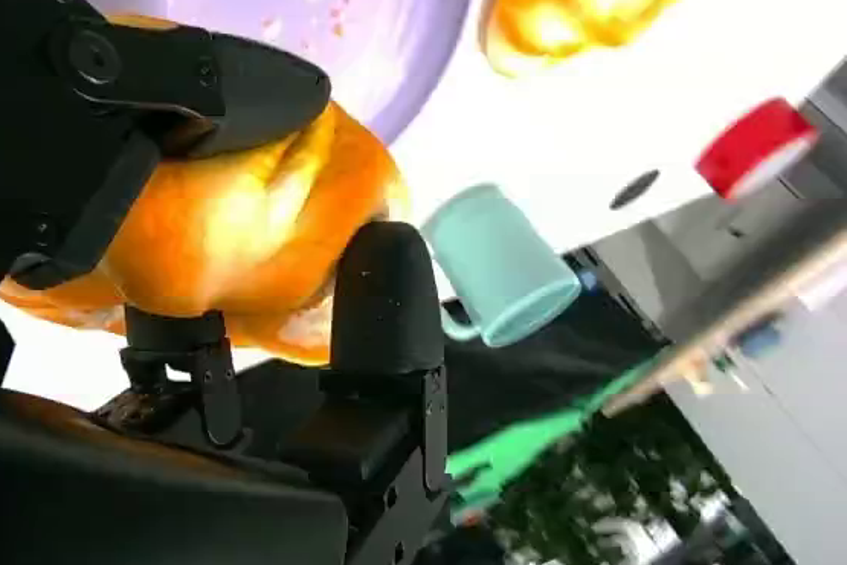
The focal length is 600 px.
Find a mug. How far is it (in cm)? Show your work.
Pixel: (513, 284)
Edge pixels: (434, 214), (533, 330)
Span in the image = sqrt((533 - 434)**2 + (330 - 214)**2) = 153 px
True span ~ 10.7 cm
Depth = focal length * true span / span in the image = 600 * 10.7 / 153 = 42.0 cm
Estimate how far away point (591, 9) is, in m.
0.27
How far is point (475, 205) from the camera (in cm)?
42.2
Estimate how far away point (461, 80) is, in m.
0.31
